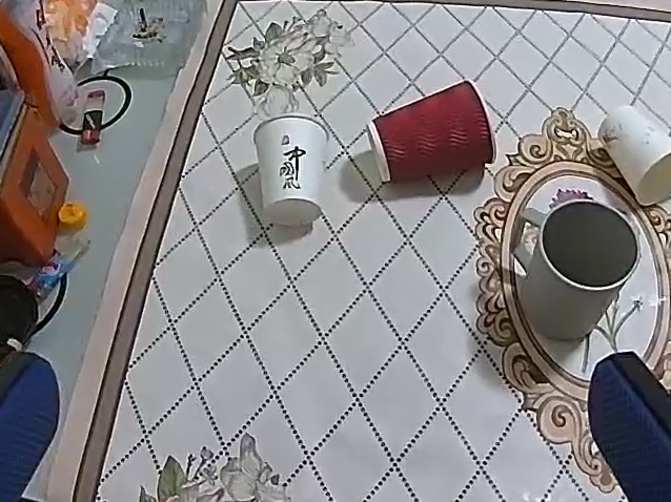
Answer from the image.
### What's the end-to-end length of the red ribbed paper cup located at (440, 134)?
Approx. 11.2 centimeters.

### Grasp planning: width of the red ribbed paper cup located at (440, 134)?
Approx. 7.5 centimeters.

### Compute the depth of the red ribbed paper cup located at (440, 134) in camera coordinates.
Approx. 59.2 centimeters.

